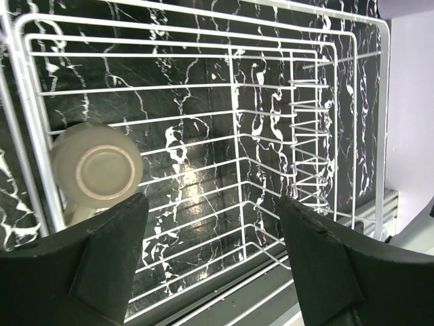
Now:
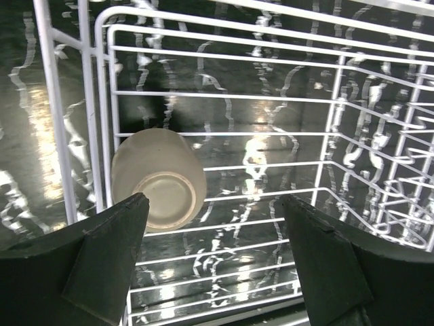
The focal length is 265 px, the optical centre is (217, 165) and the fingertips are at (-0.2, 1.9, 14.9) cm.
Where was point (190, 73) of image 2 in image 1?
[99, 75]
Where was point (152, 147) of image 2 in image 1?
[85, 130]
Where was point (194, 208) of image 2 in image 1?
[135, 178]
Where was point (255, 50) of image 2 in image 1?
[154, 49]
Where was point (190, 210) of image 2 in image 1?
[130, 180]
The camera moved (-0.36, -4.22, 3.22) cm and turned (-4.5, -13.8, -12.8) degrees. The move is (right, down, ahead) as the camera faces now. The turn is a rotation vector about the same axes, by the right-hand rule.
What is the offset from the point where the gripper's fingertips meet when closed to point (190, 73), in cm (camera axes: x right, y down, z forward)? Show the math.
Match in image 1: (99, 75)
Lens distortion: small
With the camera's turn undone = (99, 75) rotated by (4.5, 13.8, 12.8) degrees = (190, 41)
Disparity in y = 41 - 73 = -32 px
Pixels from centre = 41 - 165 = -124 px
Depth = (focal length * move down - pixels from centre * move ahead) / disparity = (265 * (-4.22) - (-124) * 3.22) / (-32) = (-1118.3 - (-399.28)) / (-32) = -719.02 / (-32) = 22.5 cm
Right of the camera = (x - centre x) * depth / focal length = (190 - 217) * 22.5 / 265 = -2.3 cm
Down from the camera = (y - centre y) * depth / focal length = (73 - 165) * 22.5 / 265 = -7.8 cm
From the fingertips = (right, down, depth) - fingertips = (-2.3, -7.8, 22.5) - (-0.2, 1.9, 14.9) = (-2.1, -9.7, 7.6) cm
Between the fingers? no
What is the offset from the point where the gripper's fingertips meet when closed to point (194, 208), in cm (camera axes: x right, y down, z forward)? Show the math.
Match in image 1: (135, 178)
Lens distortion: small
With the camera's turn undone = (135, 178) rotated by (4.5, 13.8, 12.8) degrees = (202, 146)
Disparity in y = 146 - 208 = -62 px
Pixels from centre = 146 - 165 = -19 px
Depth = (focal length * move down - pixels from centre * move ahead) / disparity = (265 * (-4.22) - (-19) * 3.22) / (-62) = (-1118.3 - (-61.18)) / (-62) = -1057.12 / (-62) = 17.1 cm
Right of the camera = (x - centre x) * depth / focal length = (194 - 217) * 17.1 / 265 = -1.5 cm
Down from the camera = (y - centre y) * depth / focal length = (208 - 165) * 17.1 / 265 = 2.8 cm
From the fingertips = (right, down, depth) - fingertips = (-1.5, 2.8, 17.1) - (-0.2, 1.9, 14.9) = (-1.3, 0.9, 2.2) cm
Between the fingers? no
